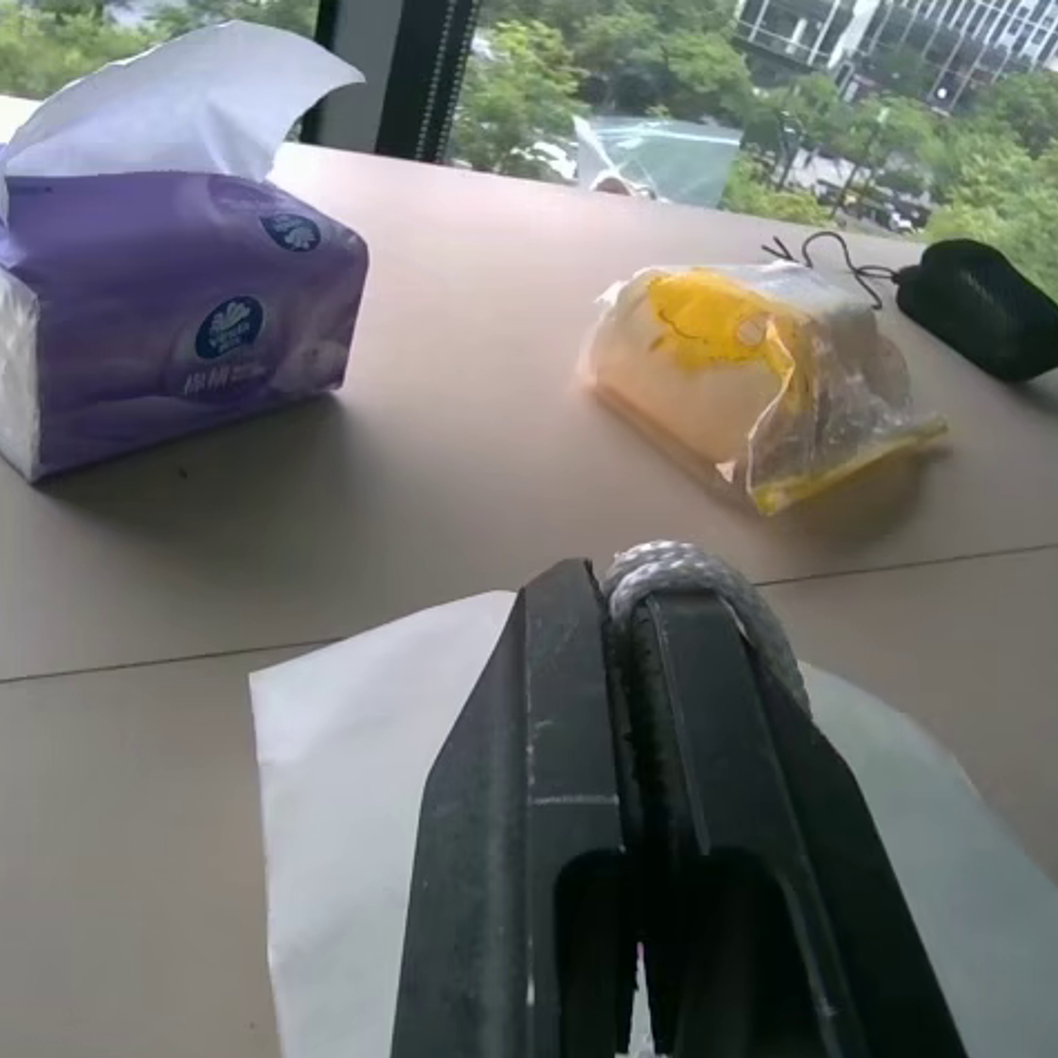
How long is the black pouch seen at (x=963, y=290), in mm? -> roughly 123 millimetres
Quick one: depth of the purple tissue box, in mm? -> roughly 237 millimetres
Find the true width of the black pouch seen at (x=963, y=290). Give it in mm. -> roughly 64 millimetres
